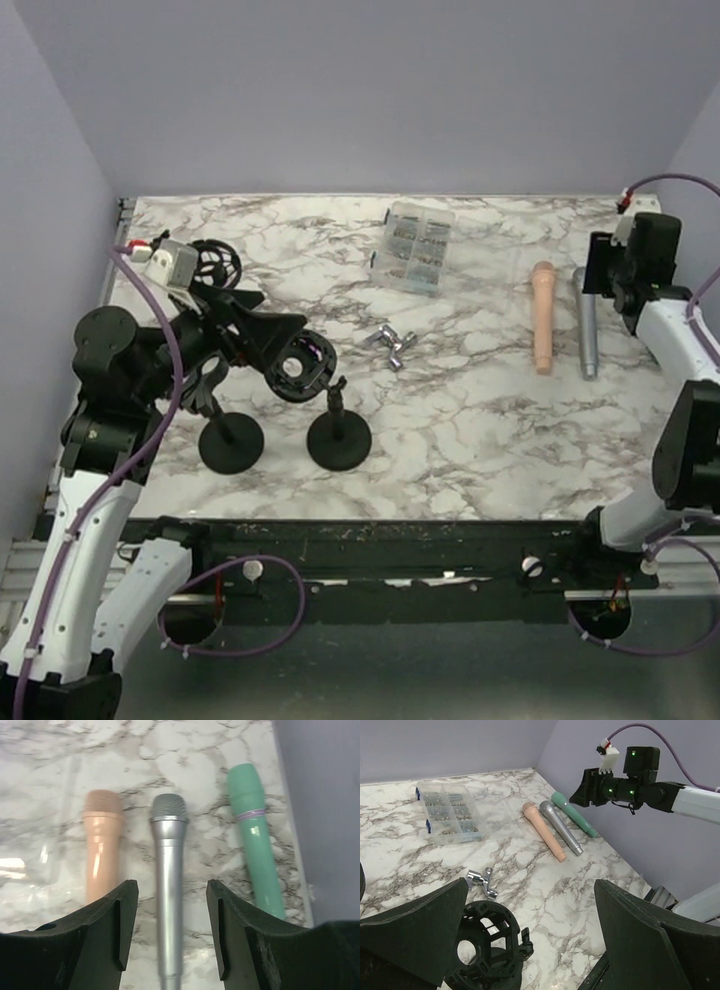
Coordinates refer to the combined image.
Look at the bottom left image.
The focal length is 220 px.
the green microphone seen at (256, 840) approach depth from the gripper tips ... 10.7 cm
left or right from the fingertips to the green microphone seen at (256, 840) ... Right
